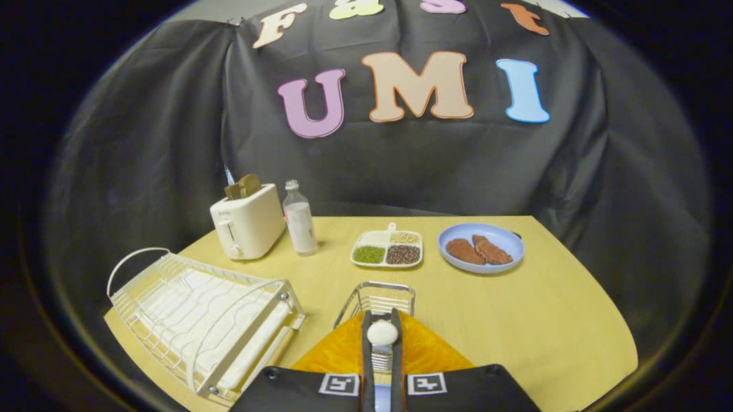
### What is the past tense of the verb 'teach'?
Taught

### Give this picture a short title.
Gripper over a kitchen tabletop

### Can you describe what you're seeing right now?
I see a light wooden table with a toaster, a bottle, a divided dish, a blue plate of brown food and a wire rack, in front of a black curtain with colourful letters.

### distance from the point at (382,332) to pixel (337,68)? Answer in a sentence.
The vector from the point at (382,332) to pixel (337,68) has a length of 37 inches.

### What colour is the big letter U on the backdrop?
The letter U is purple.

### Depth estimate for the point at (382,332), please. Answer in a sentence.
Along the camera's viewing axis, the point at (382,332) is 4 inches out.

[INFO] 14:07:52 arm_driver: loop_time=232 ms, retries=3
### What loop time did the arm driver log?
The arm driver logged a loop time of 232 ms.

